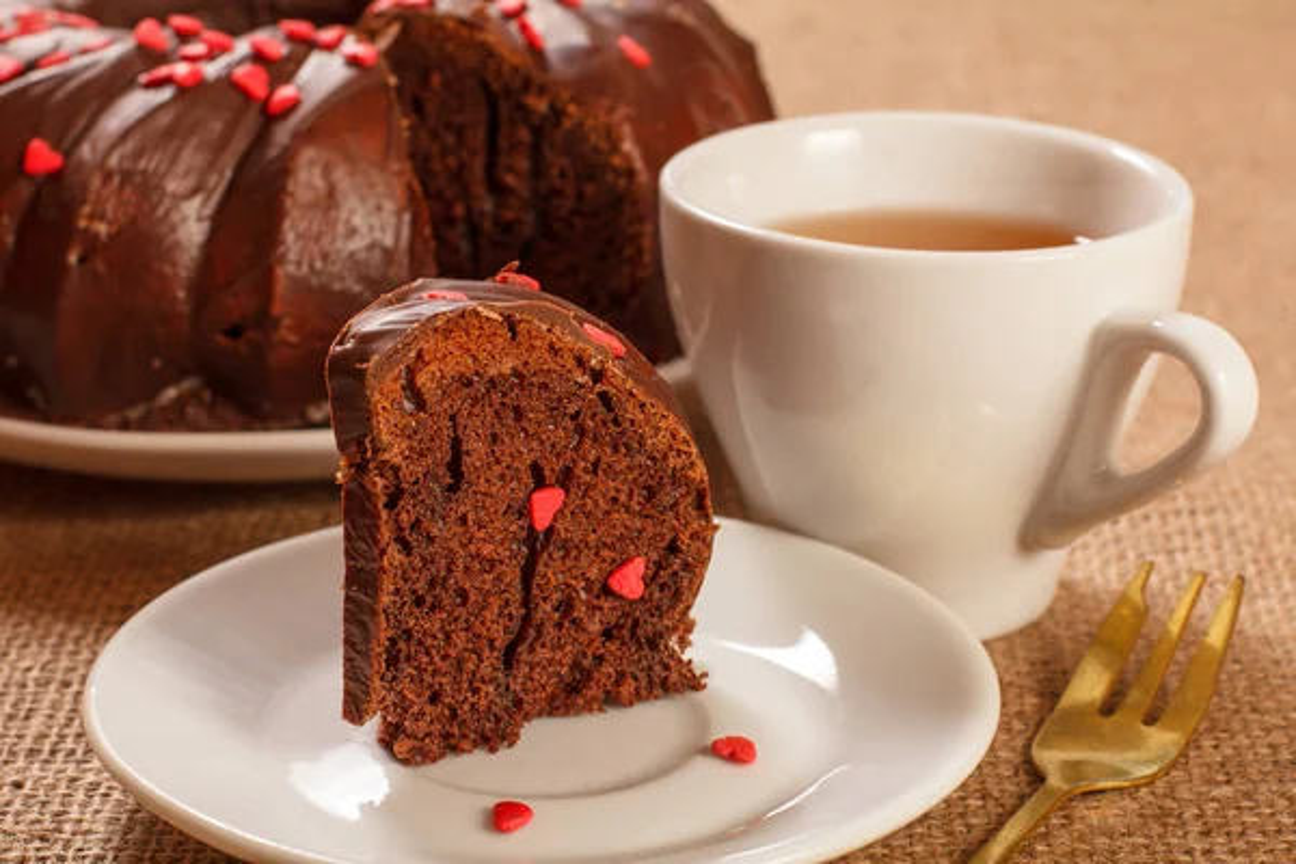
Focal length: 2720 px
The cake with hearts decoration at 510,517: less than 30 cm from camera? no
